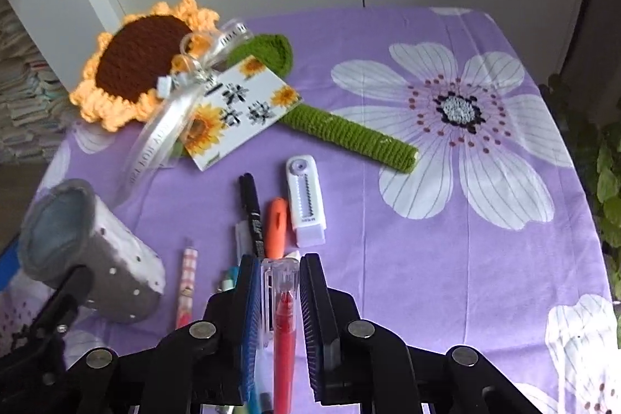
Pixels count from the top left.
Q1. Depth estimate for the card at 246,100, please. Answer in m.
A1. Around 0.306 meters.

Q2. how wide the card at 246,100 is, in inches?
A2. Something like 4.1 inches.

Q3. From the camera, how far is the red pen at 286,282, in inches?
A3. Its depth is about 4.7 inches.

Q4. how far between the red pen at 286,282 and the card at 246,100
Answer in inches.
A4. Roughly 8.6 inches.

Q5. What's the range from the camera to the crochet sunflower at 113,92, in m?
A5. The camera is 0.348 meters from the crochet sunflower at 113,92.

